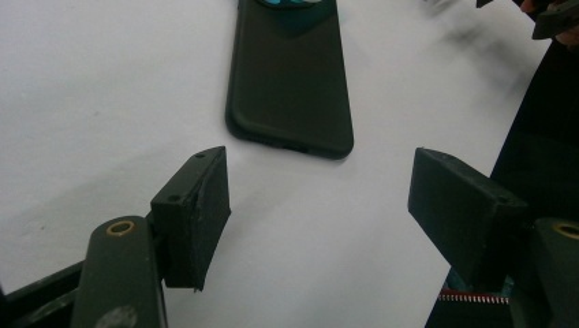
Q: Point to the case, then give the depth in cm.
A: (290, 75), 18.2 cm
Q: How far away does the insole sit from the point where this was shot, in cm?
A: not visible
